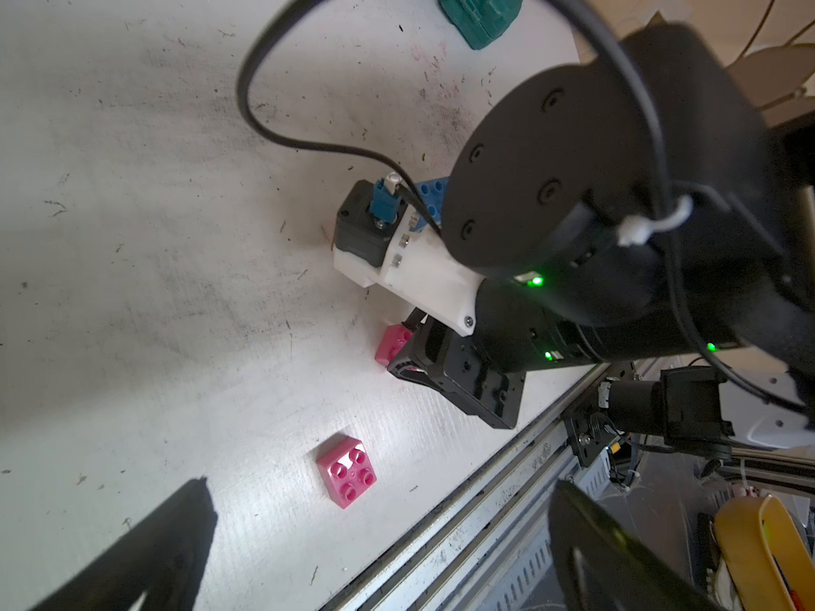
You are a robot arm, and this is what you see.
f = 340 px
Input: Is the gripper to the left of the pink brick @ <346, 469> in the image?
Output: no
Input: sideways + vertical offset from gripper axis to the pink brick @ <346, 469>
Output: left 2.3 cm, then down 11.6 cm
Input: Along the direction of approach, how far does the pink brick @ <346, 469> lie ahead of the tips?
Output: 10.2 cm
